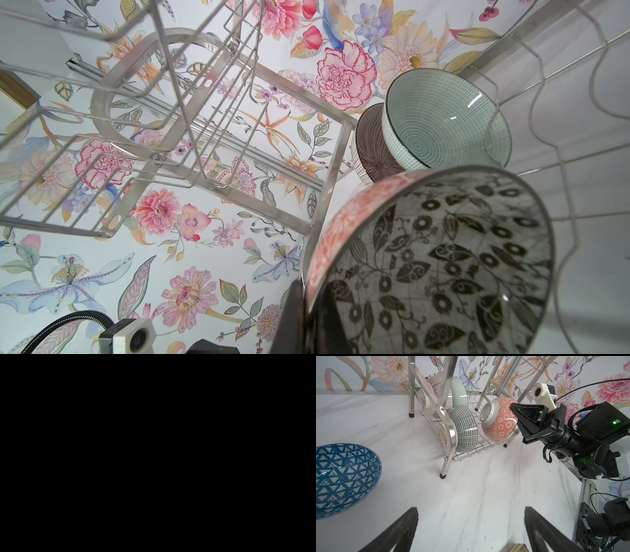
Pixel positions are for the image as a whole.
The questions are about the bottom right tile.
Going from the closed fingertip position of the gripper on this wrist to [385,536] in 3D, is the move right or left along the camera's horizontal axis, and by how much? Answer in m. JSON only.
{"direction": "left", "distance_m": 0.048}

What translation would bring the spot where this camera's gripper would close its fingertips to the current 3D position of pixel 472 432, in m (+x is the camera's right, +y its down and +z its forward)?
(0.003, -0.088, 0.144)

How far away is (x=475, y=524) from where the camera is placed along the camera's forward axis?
262 mm

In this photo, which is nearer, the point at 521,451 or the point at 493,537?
the point at 493,537

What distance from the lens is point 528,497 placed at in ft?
1.223

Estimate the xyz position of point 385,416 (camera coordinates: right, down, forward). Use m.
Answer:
(-0.263, -0.098, 0.331)

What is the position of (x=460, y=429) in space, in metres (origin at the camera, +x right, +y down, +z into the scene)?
(-0.024, -0.043, 0.233)

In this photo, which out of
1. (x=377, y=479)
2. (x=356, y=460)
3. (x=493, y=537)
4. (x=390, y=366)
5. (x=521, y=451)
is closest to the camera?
(x=377, y=479)

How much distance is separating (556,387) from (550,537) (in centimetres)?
76.8

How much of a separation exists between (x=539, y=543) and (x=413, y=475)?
0.270 meters

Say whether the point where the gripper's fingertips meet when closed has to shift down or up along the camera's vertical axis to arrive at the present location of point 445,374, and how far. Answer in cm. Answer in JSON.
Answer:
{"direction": "up", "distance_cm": 16.2}

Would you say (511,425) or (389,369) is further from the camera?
(389,369)

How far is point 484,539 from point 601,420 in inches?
13.28

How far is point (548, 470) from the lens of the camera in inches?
20.33

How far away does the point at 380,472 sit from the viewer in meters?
0.197

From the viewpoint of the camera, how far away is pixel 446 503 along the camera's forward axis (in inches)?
10.31

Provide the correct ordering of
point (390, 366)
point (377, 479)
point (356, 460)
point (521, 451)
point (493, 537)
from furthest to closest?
point (521, 451), point (390, 366), point (493, 537), point (356, 460), point (377, 479)

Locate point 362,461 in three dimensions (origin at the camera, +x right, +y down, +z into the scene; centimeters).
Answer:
(-22.2, 2.0, 22.2)

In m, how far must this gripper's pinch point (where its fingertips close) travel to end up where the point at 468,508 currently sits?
0.201

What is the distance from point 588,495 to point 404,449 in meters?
0.810

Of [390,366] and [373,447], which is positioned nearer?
[373,447]

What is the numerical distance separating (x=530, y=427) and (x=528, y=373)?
0.622 m

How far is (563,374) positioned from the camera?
0.563 m

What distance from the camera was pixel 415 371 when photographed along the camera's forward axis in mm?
252

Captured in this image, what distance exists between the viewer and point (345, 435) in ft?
0.854

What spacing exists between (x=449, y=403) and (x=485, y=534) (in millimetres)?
316

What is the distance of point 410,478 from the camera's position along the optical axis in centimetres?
26.4
